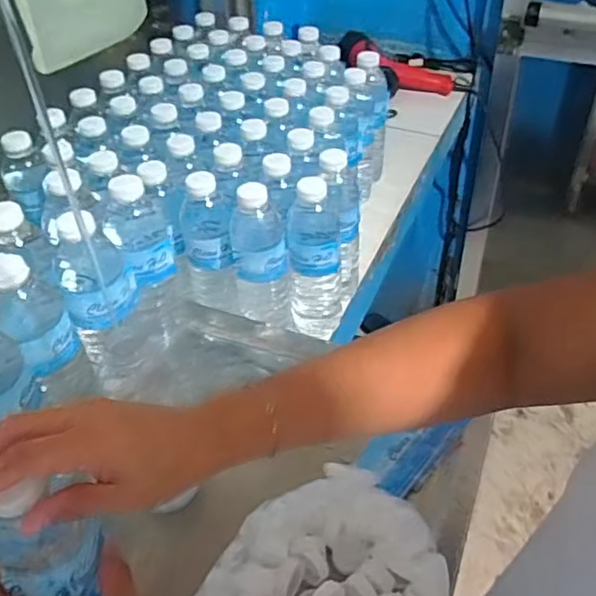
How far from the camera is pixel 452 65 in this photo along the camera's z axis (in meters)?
1.310

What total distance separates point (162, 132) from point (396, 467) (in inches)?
19.51

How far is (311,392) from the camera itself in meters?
0.403

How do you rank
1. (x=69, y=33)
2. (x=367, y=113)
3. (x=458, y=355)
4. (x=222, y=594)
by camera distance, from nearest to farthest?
(x=458, y=355) → (x=222, y=594) → (x=69, y=33) → (x=367, y=113)

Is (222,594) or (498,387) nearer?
(498,387)

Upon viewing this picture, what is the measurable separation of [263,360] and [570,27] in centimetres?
87.6

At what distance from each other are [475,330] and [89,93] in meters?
0.635

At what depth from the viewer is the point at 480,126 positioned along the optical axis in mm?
1336

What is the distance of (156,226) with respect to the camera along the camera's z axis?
2.248 ft

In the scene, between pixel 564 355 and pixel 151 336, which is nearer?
pixel 564 355

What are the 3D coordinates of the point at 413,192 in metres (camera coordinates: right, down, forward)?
(0.193, -0.176, 1.009)

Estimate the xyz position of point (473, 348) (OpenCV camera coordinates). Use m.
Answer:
(0.117, 0.034, 0.403)

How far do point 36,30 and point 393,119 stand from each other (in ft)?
2.053

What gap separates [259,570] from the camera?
19.66 inches

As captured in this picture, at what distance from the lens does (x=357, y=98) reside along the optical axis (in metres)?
0.887

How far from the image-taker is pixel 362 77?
33.35 inches

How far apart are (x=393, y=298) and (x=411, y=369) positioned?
4.377ft

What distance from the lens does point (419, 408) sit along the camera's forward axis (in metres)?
0.416

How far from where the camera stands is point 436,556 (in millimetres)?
485

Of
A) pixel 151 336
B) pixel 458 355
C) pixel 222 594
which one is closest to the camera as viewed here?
pixel 458 355

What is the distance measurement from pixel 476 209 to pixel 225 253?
957 mm

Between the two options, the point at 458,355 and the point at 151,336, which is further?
the point at 151,336

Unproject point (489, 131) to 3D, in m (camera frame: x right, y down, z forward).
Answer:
(0.428, -0.372, 1.343)
